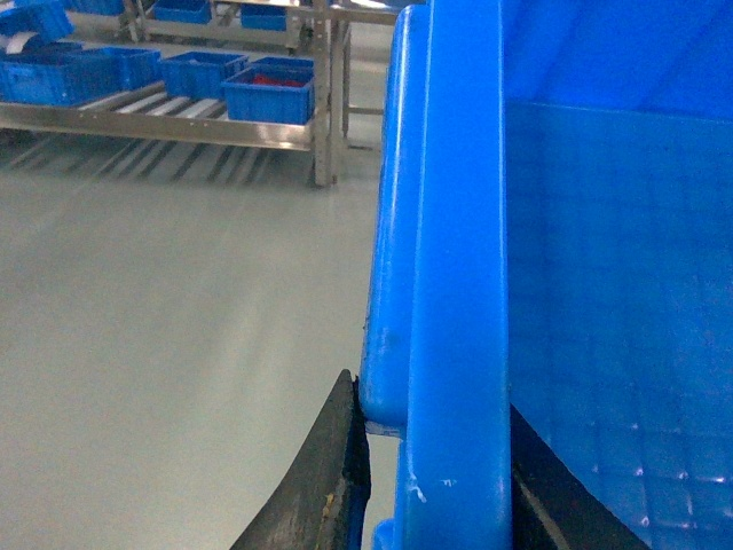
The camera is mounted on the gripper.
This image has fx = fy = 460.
Can you tell how far the spot at (605, 203) is from the camera (inches)?
Answer:
Estimated at 10.6 inches.
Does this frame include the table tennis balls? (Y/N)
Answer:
N
